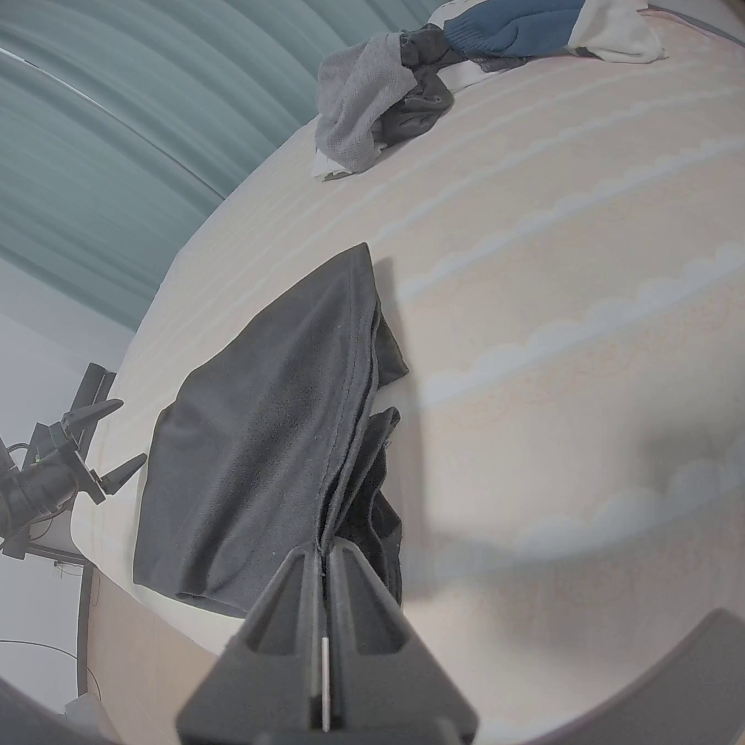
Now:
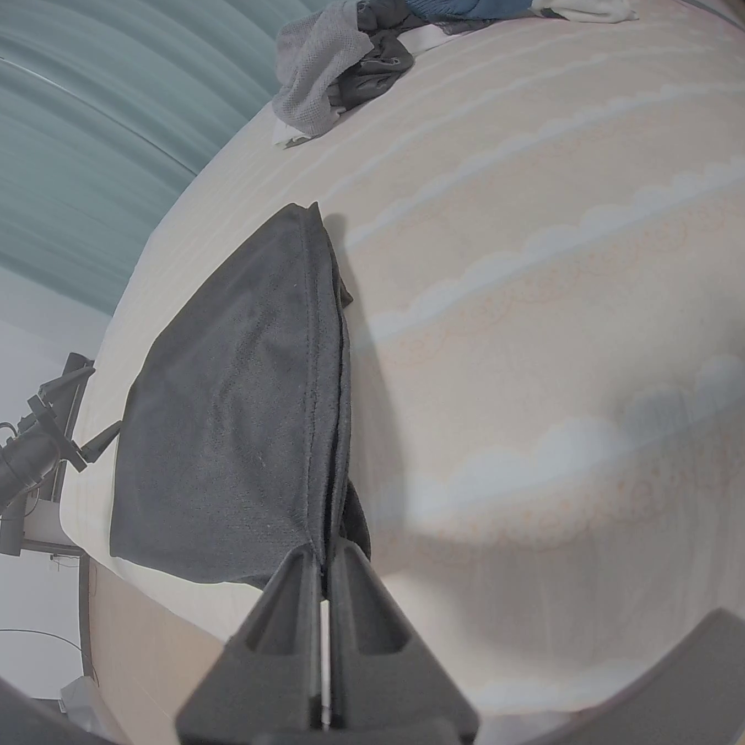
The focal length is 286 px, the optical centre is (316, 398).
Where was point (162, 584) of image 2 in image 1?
[191, 617]
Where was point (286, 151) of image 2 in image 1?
[326, 184]
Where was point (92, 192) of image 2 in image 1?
[122, 208]
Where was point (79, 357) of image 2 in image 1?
[98, 368]
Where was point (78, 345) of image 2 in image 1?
[98, 356]
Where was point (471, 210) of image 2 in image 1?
[531, 272]
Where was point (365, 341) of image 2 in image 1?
[427, 399]
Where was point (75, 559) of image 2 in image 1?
[78, 567]
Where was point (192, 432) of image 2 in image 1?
[237, 473]
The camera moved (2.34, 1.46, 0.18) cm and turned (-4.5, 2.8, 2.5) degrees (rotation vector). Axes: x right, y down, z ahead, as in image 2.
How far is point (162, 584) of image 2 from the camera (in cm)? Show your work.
Match in image 1: (191, 617)
Lens distortion: too large to triangulate
Depth by eye ≈ 19.4 cm
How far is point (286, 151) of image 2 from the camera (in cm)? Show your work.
Match in image 1: (326, 184)
Lens distortion: too large to triangulate
Depth by eye ≈ 31.5 cm
